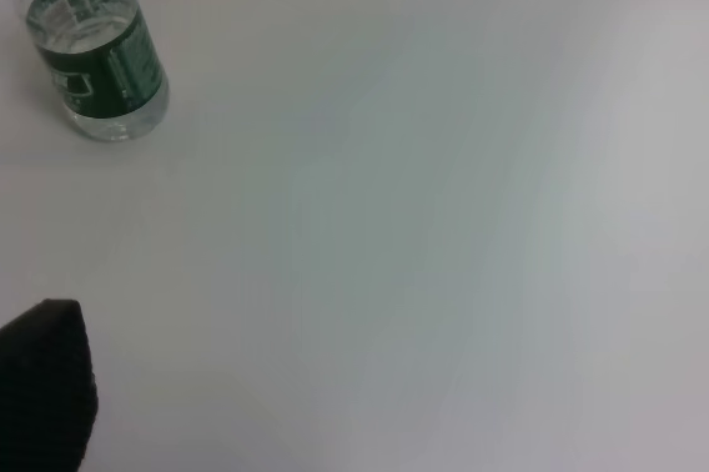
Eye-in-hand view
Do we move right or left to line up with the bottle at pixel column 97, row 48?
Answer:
Left
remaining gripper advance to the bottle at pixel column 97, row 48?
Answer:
266 mm
